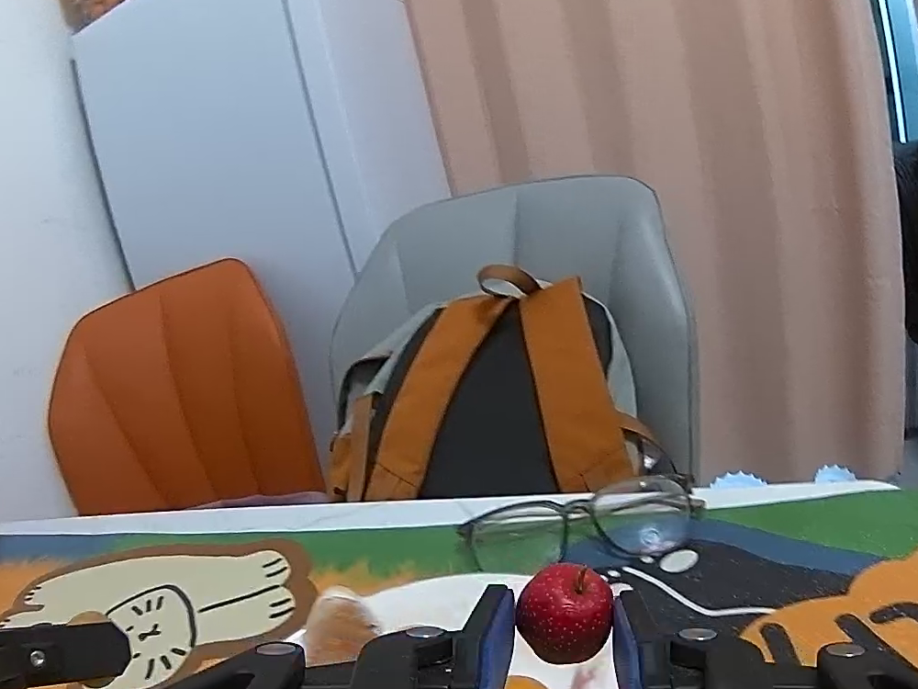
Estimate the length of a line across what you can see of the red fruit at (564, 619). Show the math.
True size ~ 1.9 cm
Edge pixels: (564, 563), (564, 663)
Size in the image = 663 - 563 = 100 px
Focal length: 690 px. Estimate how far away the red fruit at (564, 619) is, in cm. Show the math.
Distance from the camera = focal length * true size / size in the image = 690 * 1.9 / 100 = 13.1 cm
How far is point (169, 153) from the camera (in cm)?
96.4
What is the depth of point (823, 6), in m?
1.084
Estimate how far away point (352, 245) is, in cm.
101.5
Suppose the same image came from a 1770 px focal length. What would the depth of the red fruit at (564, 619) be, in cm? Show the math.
Distance from the camera = focal length * true size / size in the image = 1770 * 1.9 / 100 = 33.6 cm
